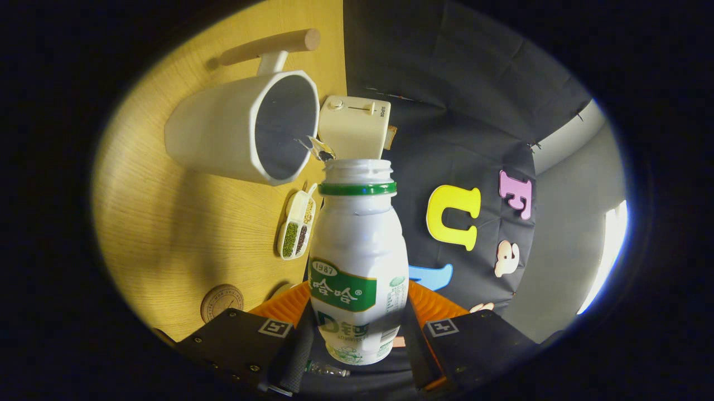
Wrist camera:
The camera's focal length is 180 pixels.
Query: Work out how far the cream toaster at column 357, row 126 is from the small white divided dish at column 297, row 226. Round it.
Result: 30 centimetres
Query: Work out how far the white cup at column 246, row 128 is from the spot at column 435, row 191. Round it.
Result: 86 centimetres
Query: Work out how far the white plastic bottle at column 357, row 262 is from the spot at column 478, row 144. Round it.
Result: 122 centimetres
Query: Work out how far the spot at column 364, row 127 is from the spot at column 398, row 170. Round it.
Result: 50 centimetres
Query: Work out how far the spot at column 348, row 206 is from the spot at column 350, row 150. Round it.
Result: 36 centimetres
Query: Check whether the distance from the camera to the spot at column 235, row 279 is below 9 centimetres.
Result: no
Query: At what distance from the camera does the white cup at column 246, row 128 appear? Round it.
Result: 8 centimetres
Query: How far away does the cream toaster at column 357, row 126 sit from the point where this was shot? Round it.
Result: 35 centimetres
